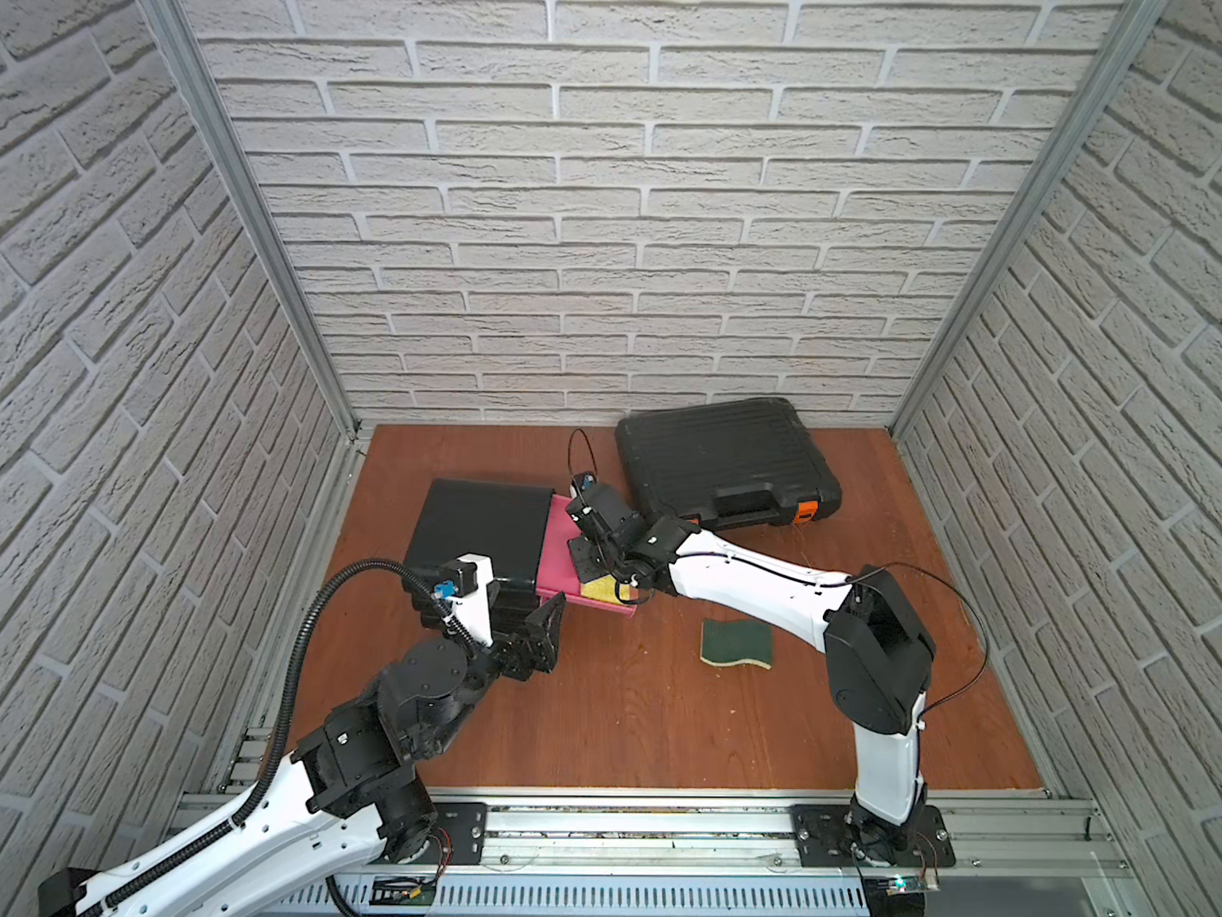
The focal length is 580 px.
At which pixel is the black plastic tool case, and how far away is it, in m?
(740, 462), 1.076 m
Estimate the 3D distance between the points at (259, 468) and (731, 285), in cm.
86.4
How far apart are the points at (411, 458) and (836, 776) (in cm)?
93.4
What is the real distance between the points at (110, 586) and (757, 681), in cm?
85.4
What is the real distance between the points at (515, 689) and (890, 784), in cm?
51.6
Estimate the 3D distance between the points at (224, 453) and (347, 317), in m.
0.360
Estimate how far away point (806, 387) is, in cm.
120.7
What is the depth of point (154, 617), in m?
0.719
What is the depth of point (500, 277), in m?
1.012
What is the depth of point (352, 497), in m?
1.115
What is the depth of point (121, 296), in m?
0.659
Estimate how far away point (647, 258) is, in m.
0.988
